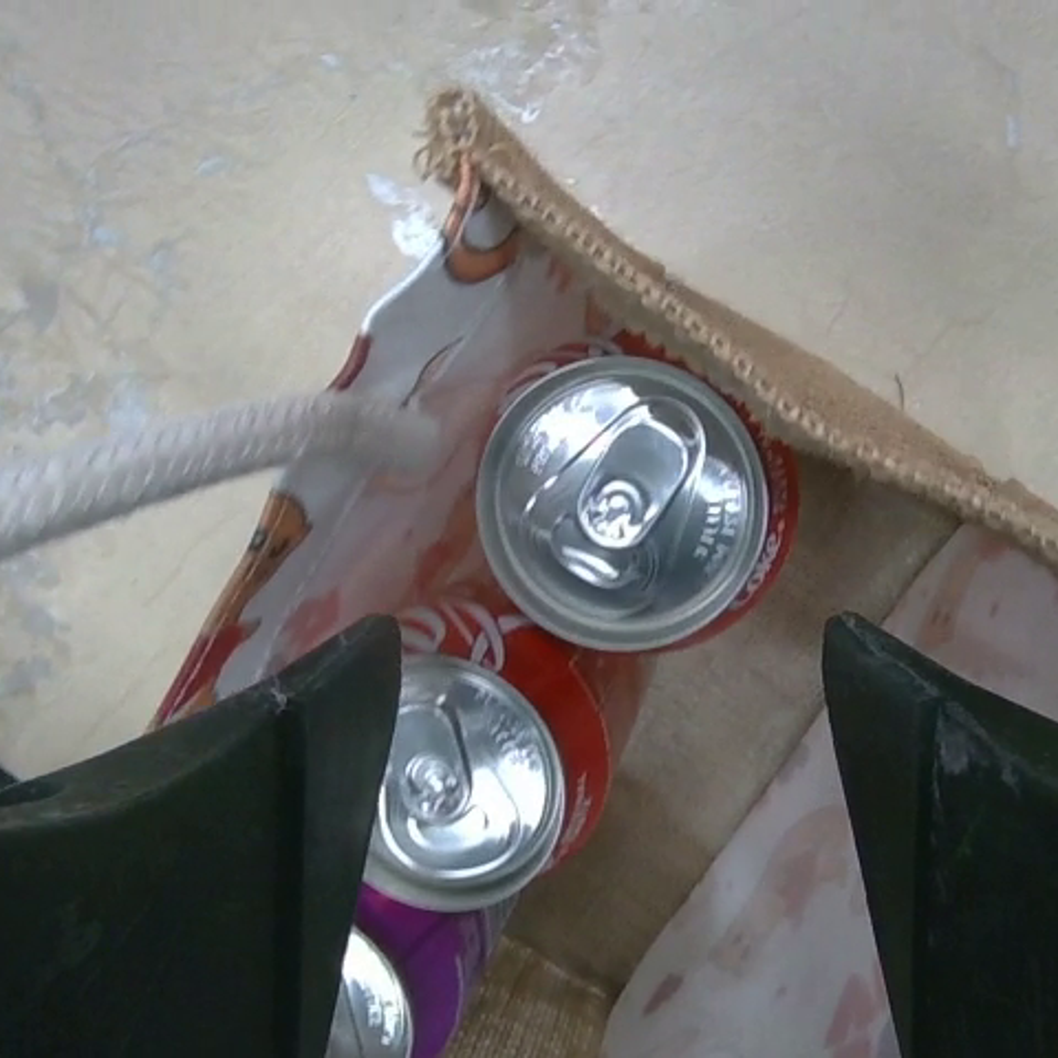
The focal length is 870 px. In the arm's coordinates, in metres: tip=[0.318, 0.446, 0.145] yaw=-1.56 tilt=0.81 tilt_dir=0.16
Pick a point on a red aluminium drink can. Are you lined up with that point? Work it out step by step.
Red aluminium drink can: pixel (587, 693)
Going straight down, the gripper lands at: (622, 620)
Gap right in the image ≈ -0.010 m
Gap up in the image ≈ -0.018 m
Image right, in the arm's axes = (cos(yaw), sin(yaw)) = (cos(-1.56), sin(-1.56)) = (0.011, -1.000)
Image up, in the arm's axes = (-sin(yaw), cos(yaw)) = (1.000, 0.011)
Move = gap right * image right + gap up * image up = -0.010 * (0.011, -1.000) + (-0.018) * (1.000, 0.011) = (-0.018, 0.010) m
Goal = tip + move = (0.318, 0.446) + (-0.018, 0.010) = (0.300, 0.456) m
Length of the move = sqrt((-0.018)^2 + 0.010^2) = 0.021 m
Lined up (within 0.02 m)? 0.021 >= 0.02, so no
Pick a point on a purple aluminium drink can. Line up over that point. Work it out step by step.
Purple aluminium drink can: pixel (439, 948)
Going straight down, the gripper lands at: (622, 620)
Gap right in the image ≈ -0.045 m
Gap up in the image ≈ -0.078 m
Image right, in the arm's axes = (cos(yaw), sin(yaw)) = (cos(-1.56), sin(-1.56)) = (0.011, -1.000)
Image up, in the arm's axes = (-sin(yaw), cos(yaw)) = (1.000, 0.011)
Move = gap right * image right + gap up * image up = -0.045 * (0.011, -1.000) + (-0.078) * (1.000, 0.011) = (-0.078, 0.044) m
Goal = tip + move = (0.318, 0.446) + (-0.078, 0.044) = (0.240, 0.490) m
Length of the move = sqrt((-0.078)^2 + 0.044^2) = 0.090 m
Lined up before the move (within 0.02 m)? 0.090 >= 0.02, so no
